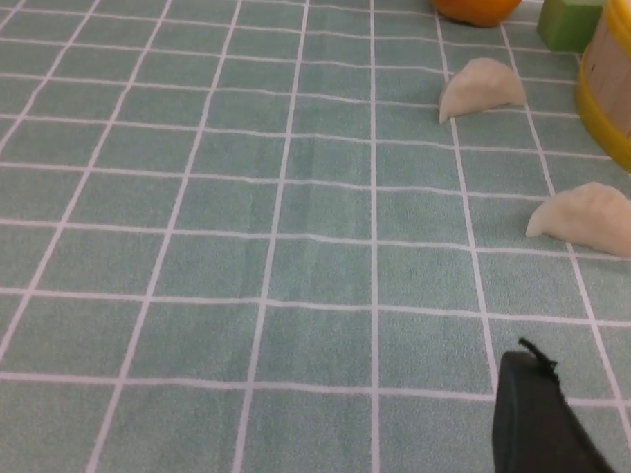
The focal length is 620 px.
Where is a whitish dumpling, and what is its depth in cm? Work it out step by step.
Position in the image: (587, 216)
Edge pixels: (591, 247), (607, 186)
Apparent size = sqrt((607 - 591)^2 + (247 - 186)^2) = 63 px
True size: about 3.0 cm
Distance = focal length * true size / apparent size = 620 * 3.0 / 63 = 29.5 cm
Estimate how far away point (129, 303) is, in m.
0.251
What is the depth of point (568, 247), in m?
0.300
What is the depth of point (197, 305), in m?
0.253
